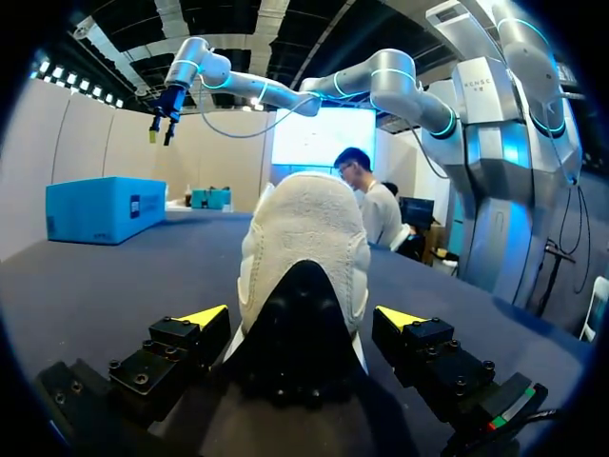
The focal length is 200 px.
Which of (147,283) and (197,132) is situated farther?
(197,132)

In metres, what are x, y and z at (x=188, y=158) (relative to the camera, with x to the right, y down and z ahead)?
(-1.385, -0.906, 2.044)

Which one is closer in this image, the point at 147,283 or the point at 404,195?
the point at 147,283

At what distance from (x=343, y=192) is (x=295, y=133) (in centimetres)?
207.0

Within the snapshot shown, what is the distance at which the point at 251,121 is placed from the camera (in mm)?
2056

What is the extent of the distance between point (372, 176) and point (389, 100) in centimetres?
80.0

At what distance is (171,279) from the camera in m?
0.21

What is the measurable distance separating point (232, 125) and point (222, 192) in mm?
1038

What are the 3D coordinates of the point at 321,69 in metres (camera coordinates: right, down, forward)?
(0.369, -3.306, 3.081)

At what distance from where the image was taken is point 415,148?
269.0 cm

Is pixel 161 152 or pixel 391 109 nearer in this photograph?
pixel 391 109

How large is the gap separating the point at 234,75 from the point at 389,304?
2.548ft

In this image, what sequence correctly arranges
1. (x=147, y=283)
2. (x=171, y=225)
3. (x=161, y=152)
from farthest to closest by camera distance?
(x=161, y=152)
(x=171, y=225)
(x=147, y=283)

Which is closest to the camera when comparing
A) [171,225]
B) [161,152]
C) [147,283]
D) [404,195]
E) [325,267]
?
[325,267]

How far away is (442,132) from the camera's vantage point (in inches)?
18.23

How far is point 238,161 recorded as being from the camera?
7.110ft

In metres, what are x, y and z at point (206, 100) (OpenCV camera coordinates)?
(-2.472, -3.418, 3.925)

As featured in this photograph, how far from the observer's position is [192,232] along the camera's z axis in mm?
473

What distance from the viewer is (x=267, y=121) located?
2.09 metres

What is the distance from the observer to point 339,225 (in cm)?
8.3

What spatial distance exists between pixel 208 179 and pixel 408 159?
280.7cm

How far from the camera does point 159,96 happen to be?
0.37 meters

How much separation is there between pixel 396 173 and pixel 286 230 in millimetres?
2869
